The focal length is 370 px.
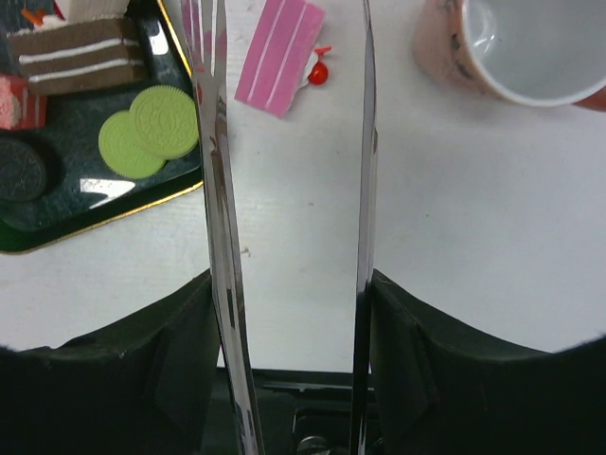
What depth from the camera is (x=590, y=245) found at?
0.289 m

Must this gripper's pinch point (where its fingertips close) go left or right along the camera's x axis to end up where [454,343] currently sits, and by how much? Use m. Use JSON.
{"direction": "right", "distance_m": 0.033}

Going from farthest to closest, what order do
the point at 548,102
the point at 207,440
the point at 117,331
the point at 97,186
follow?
the point at 207,440, the point at 97,186, the point at 548,102, the point at 117,331

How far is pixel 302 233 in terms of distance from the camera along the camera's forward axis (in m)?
0.278

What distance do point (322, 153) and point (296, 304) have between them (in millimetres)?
120

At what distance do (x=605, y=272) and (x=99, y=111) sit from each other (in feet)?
1.304

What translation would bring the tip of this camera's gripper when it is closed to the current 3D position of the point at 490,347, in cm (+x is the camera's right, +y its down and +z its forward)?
(3.8, 0.4, -8.1)

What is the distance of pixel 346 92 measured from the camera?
24.7 centimetres

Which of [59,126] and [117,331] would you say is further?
[59,126]

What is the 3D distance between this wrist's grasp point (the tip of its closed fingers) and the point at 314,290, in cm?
14.8

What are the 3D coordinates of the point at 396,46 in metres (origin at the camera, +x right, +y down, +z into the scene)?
(0.062, -0.116, 0.239)

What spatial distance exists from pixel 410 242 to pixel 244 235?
0.125 metres

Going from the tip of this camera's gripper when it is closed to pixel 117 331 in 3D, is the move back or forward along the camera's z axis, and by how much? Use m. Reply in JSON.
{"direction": "back", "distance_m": 0.069}

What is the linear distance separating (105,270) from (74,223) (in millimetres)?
45

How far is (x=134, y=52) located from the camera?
0.217 meters

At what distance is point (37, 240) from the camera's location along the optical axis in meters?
0.256

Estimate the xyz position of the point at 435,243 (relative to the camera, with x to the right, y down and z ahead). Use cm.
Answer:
(10.2, 1.3, 28.4)

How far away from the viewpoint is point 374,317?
12.2 centimetres

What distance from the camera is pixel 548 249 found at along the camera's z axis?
289 mm

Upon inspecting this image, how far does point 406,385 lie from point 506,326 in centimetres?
27.2

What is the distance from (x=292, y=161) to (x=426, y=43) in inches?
4.53

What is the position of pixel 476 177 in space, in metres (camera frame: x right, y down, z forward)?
(0.127, -0.035, 0.269)

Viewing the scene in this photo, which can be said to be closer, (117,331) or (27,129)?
(117,331)

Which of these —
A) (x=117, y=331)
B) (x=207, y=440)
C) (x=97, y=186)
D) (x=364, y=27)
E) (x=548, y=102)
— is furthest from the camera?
(x=207, y=440)

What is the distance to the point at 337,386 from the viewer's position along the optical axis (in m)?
0.324

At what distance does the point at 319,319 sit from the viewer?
0.991 ft

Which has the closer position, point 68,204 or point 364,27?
point 364,27
